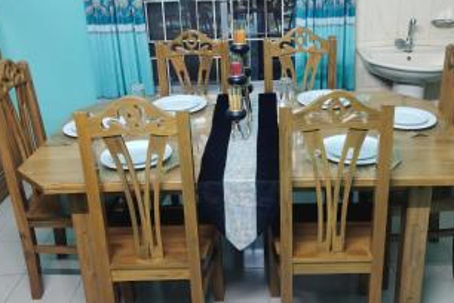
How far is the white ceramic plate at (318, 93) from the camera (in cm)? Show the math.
Endpoints: (296, 99), (347, 99)
True size: about 23.5 cm
Apparent size = 347 - 296 = 51 px
Focal length: about 580 px
Depth = focal length * true size / apparent size = 580 * 23.5 / 51 = 267.3 cm
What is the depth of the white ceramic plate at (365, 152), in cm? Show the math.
Endpoints: (324, 146), (378, 148)
True size: about 19.6 cm
Apparent size = sqrt((378 - 324)^2 + (148 - 146)^2) = 54 px
Depth = focal length * true size / apparent size = 580 * 19.6 / 54 = 210.5 cm
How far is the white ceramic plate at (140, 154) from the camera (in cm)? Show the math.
Endpoints: (99, 154), (171, 154)
True size: about 26.5 cm
Apparent size = 171 - 99 = 72 px
Depth = focal length * true size / apparent size = 580 * 26.5 / 72 = 213.5 cm
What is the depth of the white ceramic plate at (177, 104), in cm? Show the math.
Endpoints: (153, 101), (207, 105)
True size: about 25.1 cm
Apparent size = sqrt((207 - 153)^2 + (105 - 101)^2) = 54 px
Depth = focal length * true size / apparent size = 580 * 25.1 / 54 = 269.6 cm
